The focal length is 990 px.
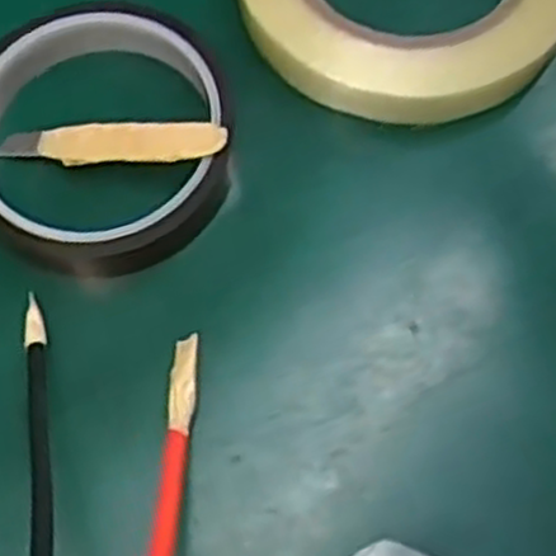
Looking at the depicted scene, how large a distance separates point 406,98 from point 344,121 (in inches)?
1.11

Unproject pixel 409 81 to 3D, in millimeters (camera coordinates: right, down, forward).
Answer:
(42, -63, 316)

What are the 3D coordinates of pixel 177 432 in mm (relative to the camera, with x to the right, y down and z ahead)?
(-29, 44, 287)

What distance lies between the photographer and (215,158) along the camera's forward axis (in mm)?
308

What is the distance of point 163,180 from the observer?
0.31m

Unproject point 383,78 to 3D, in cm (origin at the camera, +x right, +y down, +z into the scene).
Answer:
(3.4, -6.5, 31.7)

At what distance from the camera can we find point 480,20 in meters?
0.33

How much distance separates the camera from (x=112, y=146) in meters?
0.32

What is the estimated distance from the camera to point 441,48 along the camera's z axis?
32.3 centimetres

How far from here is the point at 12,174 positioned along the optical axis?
12.70 inches

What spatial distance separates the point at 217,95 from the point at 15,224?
0.08 m

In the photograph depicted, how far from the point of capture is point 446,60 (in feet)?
1.06

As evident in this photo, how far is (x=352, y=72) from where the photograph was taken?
31.7cm

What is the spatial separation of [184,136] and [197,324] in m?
0.06

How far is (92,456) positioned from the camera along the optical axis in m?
0.31
